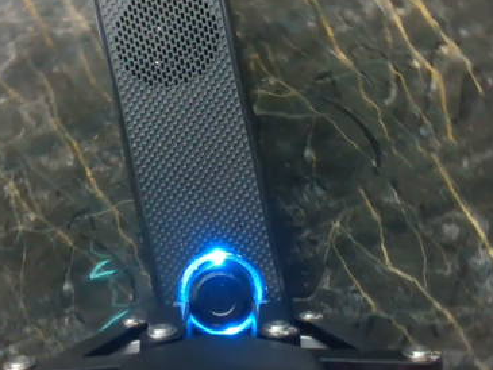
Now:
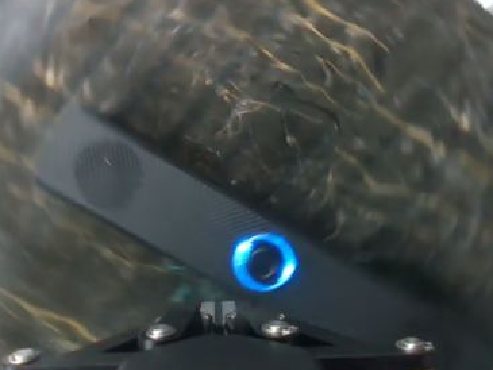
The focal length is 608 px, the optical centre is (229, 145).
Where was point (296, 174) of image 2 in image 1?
[296, 200]
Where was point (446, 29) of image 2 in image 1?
out of view
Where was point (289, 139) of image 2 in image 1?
[308, 153]
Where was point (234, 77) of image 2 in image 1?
[273, 43]
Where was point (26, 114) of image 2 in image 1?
out of view
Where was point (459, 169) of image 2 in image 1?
out of view
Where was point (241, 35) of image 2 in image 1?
out of view
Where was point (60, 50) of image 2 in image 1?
out of view
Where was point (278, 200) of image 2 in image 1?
hidden
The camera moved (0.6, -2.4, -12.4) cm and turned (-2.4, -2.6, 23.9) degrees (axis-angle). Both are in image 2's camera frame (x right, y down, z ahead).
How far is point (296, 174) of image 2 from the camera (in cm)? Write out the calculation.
In image 1: (296, 200)
Lens distortion: small
Corrected for the turn = (296, 200) rotated by (2.4, 2.6, -23.9) degrees = (335, 138)
Parallax in x = 335 - 296 = 39 px
Pixels from centre = 335 - 229 = 106 px
Depth = (focal length × move right - pixels from centre × move ahead) / parallax = (608 × 0.6 - 106 × (-12.4)) / 39 = (364.8 - (-1314.4)) / 39 = 1679.2 / 39 = 43.1 cm
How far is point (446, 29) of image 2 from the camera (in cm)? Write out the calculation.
In image 1: out of view, so can't triangulate
Depth by eye ≈ 42.2 cm
